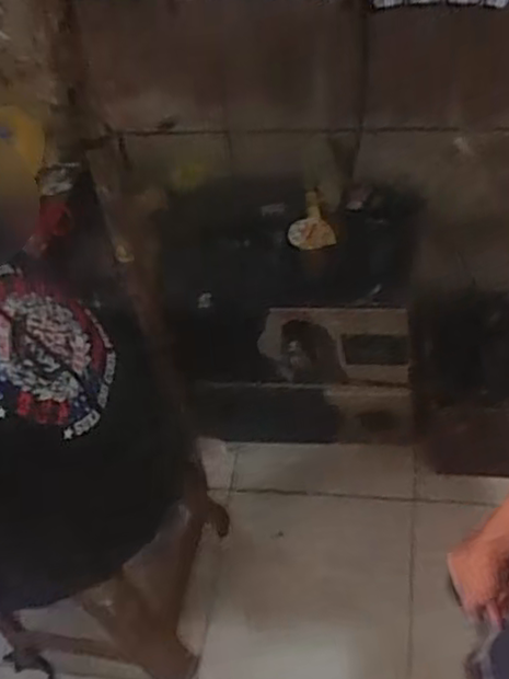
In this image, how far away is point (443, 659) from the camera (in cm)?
145.8

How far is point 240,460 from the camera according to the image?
1.799 metres

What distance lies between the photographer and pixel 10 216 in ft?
4.747

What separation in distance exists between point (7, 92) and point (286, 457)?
3.277 ft

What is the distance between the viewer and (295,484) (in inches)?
69.17

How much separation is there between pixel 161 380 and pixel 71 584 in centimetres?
47.4

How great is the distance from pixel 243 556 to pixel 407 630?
0.380 metres

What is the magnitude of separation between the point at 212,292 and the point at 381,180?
1.310 feet

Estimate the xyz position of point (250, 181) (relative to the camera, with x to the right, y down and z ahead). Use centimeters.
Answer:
(-0.8, -30.7, 145.8)

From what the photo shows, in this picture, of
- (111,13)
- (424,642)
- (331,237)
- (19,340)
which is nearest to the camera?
(19,340)

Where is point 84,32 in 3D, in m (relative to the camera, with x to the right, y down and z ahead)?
(-0.268, -0.487, 1.202)

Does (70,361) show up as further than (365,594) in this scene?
No

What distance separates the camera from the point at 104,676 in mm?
1529

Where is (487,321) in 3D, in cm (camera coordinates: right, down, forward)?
(52.6, -4.1, 167.4)

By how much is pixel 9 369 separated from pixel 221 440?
102.8 centimetres

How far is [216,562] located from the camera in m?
1.658

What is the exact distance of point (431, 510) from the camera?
1.639m

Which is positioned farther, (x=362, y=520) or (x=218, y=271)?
(x=362, y=520)

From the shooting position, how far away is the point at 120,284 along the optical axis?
135.3cm

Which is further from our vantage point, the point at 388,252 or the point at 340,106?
the point at 388,252

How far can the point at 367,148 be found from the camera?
140.4 cm

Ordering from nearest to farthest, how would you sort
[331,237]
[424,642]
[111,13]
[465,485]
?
[111,13], [331,237], [424,642], [465,485]

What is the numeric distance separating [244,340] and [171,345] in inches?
5.94
